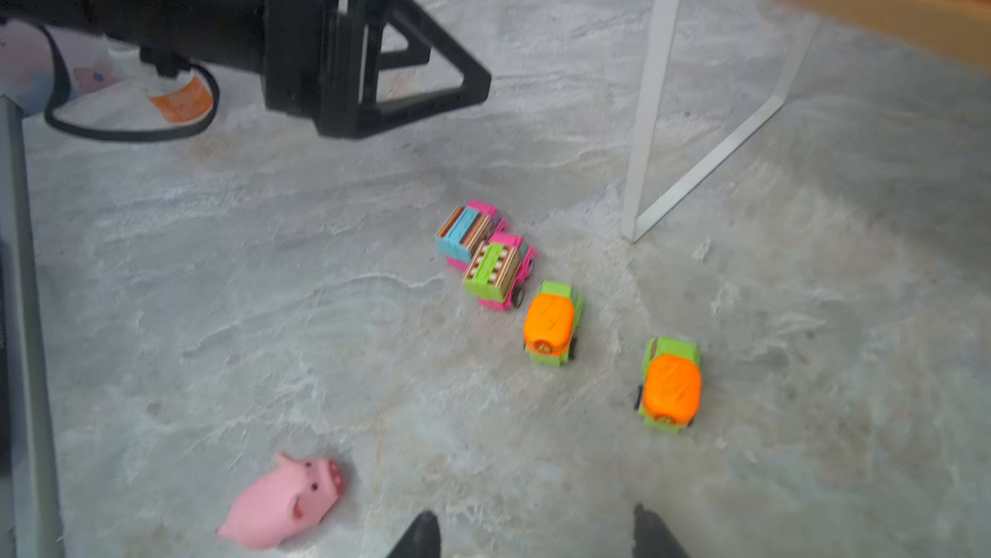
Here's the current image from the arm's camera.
which way does the soft pink pig-shaped toy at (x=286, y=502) need to move to get to the green car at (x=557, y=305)? left or right? Answer: right
quick one: in the image, would the green car go down or up to get to the soft pink pig-shaped toy? Answer: down
Would 4 cm of travel straight ahead put the fingertips further forward than the soft pink pig-shaped toy? Yes or no? Answer: No
